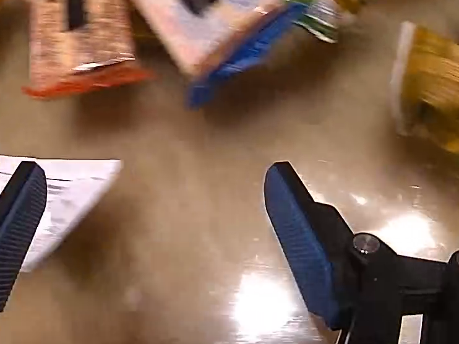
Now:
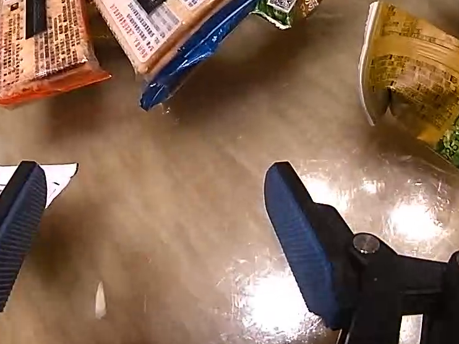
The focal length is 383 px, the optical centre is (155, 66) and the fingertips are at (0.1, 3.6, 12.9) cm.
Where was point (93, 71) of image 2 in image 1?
[135, 69]
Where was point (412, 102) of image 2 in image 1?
[442, 116]
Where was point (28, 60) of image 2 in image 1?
[67, 54]
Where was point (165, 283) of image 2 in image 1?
[195, 281]
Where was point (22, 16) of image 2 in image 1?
[60, 9]
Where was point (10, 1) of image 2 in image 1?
out of view
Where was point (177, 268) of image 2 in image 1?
[208, 266]
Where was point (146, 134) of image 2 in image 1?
[184, 134]
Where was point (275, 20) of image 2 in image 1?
[317, 32]
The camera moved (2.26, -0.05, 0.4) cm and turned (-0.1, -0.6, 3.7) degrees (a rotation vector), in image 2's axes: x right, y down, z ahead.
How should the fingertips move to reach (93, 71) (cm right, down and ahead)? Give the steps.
Same point in image 1: (135, 69)
Lens distortion: small
With the camera's turn undone = (135, 69) rotated by (0.1, 0.6, -3.7) degrees = (139, 69)
Shift in x = 139 - 93 = 46 px
Pixels from centre = 139 - 155 = -16 px
Depth = (focal length × move right - pixels from centre × move ahead) / shift = (383 × 2.26 - (-16) × 0.4) / 46 = (865.58 - (-6.4)) / 46 = 871.98 / 46 = 19.0 cm
Right of the camera = (x - centre x) × depth / focal length = (93 - 155) × 19.0 / 383 = -3.1 cm
Down from the camera = (y - centre y) × depth / focal length = (71 - 66) × 19.0 / 383 = 0.2 cm
From the fingertips = (right, down, depth) - fingertips = (-3.1, 0.2, 19.0) - (0.1, 3.6, 12.9) = (-3.2, -3.4, 6.1) cm
If I closed now, would that point be between the fingertips? no
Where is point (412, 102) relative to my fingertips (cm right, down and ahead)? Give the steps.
Same point in image 1: (442, 116)
Lens distortion: too large to triangulate
Estimated depth ≈ 10.2 cm
Right of the camera ≈ 8.2 cm
Down from the camera ≈ 1.1 cm
From the fingertips = (right, down, depth) - fingertips = (8.2, 1.1, 10.2) - (0.1, 3.6, 12.9) = (8.1, -2.5, -2.7) cm
If I closed now, would that point be between the fingertips? no
